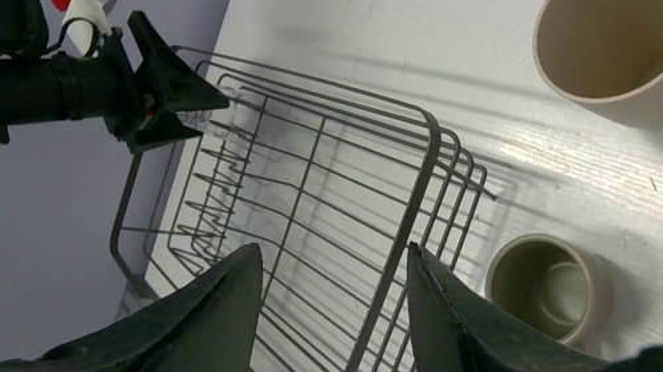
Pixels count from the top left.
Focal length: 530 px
Query: Euclidean distance, fingertips → the beige tumbler at (x=628, y=44), in centimetres? Roughly is fine. Leave out the unit.
Result: 26
